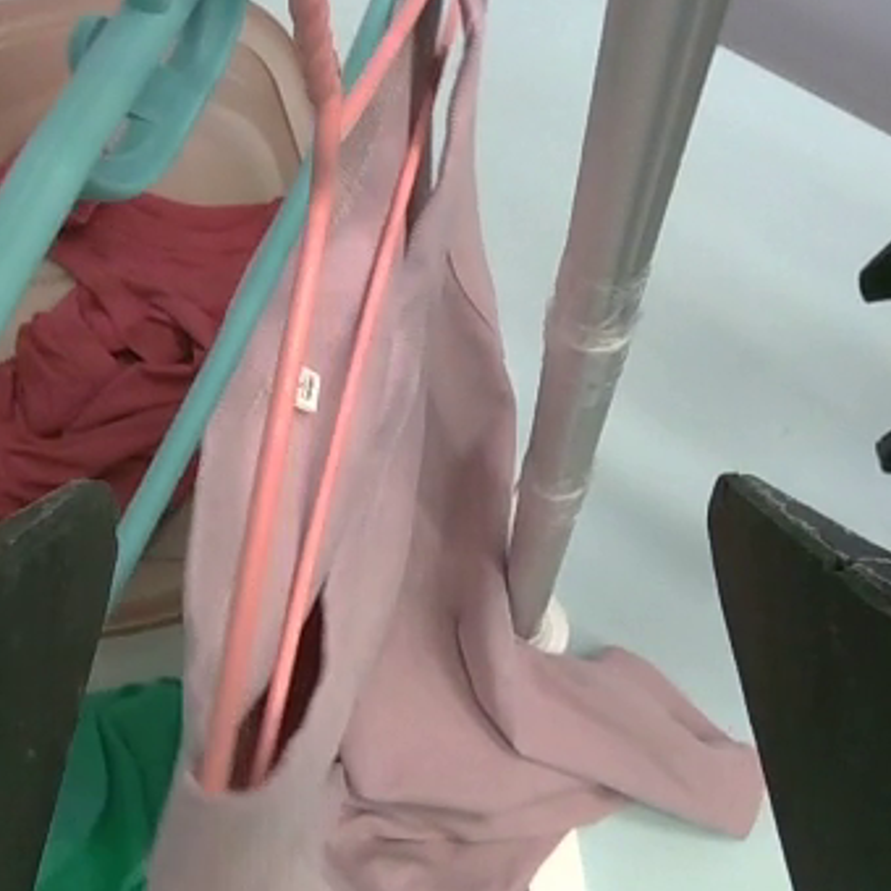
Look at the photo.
In this picture, the fabric near <446, 750> is left of the gripper or right? Return JSON.
Answer: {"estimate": "right"}
What's the approach-axis offset to the fabric near <446, 750> from the fingertips, in cm? Return JSON.
Answer: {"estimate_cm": 9.3}
